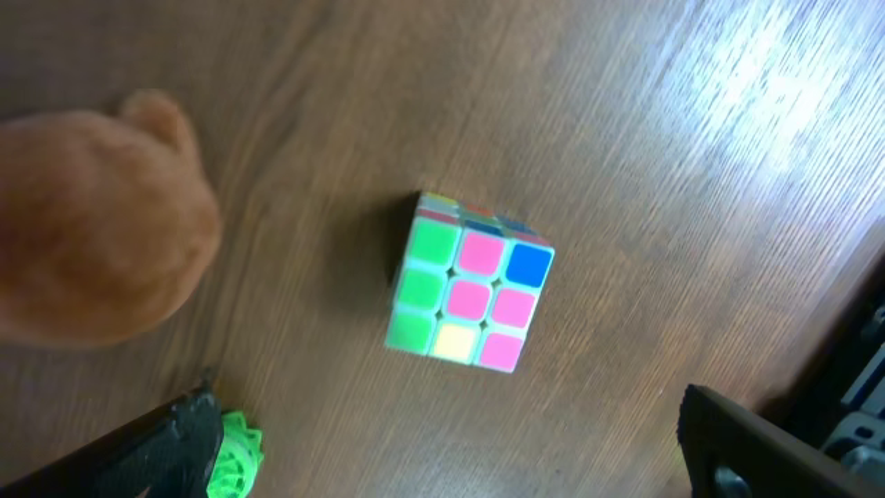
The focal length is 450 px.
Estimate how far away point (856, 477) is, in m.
0.06
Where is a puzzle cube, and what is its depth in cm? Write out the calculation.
Location: (477, 260)
Edge pixels: (400, 267), (535, 307)
Span in pixels = sqrt((535 - 400)^2 + (307 - 267)^2) = 141 px
Actual span ≈ 5.6 cm
Distance from the camera = focal length * actual span / span in pixels = 450 * 5.6 / 141 = 17.9 cm
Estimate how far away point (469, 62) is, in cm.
20.8
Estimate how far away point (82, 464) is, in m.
0.06
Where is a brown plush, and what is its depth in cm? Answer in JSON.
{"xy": [112, 220], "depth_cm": 15.2}
